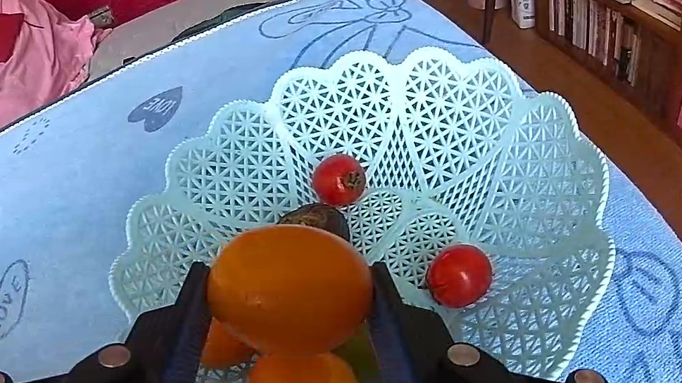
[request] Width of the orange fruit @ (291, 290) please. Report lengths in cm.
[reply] Around 4.1 centimeters across.
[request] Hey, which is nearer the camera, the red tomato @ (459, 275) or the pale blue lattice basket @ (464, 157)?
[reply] The red tomato is closer.
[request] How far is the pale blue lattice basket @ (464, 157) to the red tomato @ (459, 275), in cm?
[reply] They're about 7.6 centimeters apart.
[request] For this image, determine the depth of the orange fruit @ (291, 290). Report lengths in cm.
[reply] I'd estimate 9.9 centimeters.
